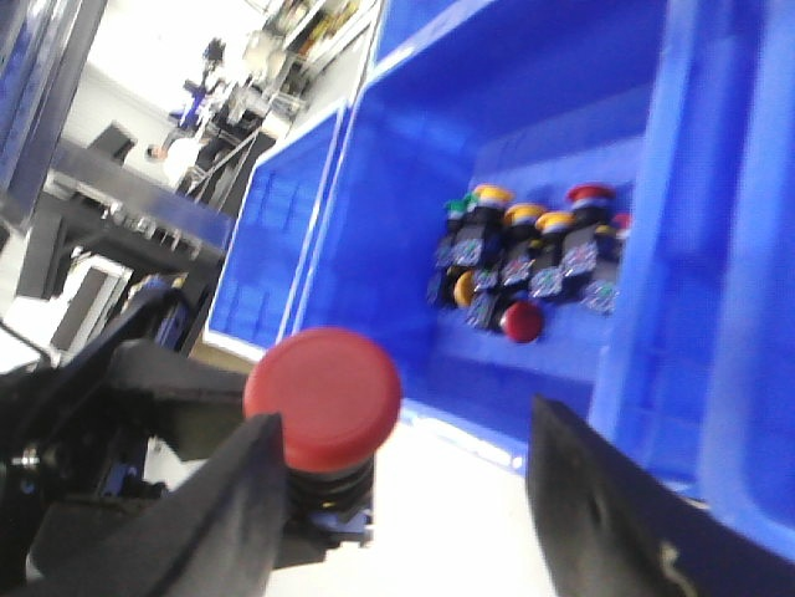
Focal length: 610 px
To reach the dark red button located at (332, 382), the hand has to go left.
